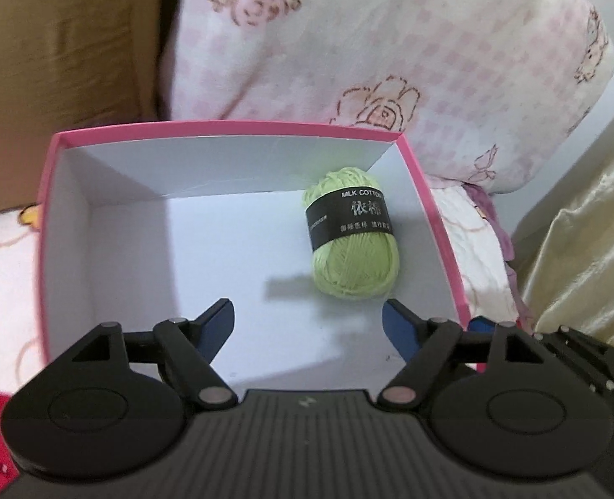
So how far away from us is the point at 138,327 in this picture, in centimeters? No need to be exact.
23 cm
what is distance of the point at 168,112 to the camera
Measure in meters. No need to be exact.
0.25 m
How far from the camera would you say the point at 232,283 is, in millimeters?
277 mm
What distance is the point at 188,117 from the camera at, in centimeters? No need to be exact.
24 cm
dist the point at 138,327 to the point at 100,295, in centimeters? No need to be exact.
4 cm
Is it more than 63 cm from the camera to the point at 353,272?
No
